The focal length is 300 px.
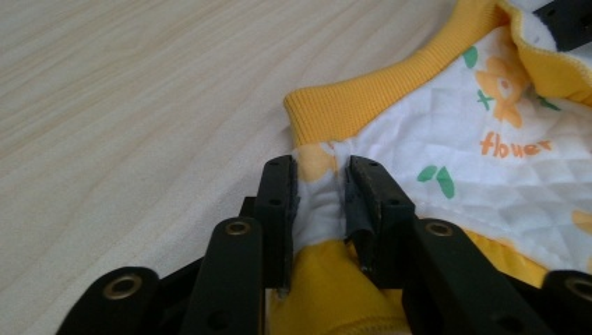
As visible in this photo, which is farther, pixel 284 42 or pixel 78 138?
pixel 284 42

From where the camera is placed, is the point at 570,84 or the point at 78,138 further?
the point at 78,138

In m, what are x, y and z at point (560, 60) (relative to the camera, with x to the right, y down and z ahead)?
(0.083, -0.034, 0.095)

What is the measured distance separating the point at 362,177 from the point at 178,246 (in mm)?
69

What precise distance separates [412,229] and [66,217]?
0.117m

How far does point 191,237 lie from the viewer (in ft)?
0.354

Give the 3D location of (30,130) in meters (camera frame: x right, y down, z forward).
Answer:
(-0.107, -0.015, 0.121)

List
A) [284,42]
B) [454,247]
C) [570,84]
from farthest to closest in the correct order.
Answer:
[284,42], [570,84], [454,247]

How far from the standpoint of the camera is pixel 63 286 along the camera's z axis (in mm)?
100

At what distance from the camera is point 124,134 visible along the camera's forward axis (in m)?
0.122

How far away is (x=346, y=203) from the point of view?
84 millimetres

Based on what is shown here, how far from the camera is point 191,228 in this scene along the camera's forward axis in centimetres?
10.9

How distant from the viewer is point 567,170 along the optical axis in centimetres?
9.7

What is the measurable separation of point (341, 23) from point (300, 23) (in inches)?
0.79

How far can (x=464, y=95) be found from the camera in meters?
0.106

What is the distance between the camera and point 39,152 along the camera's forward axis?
0.386 feet

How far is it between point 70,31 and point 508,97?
7.44 inches

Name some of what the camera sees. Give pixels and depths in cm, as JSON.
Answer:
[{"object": "ribbed orange cuff", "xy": [363, 105], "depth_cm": 10.3}, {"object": "white fabric", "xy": [489, 173], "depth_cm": 9.9}]
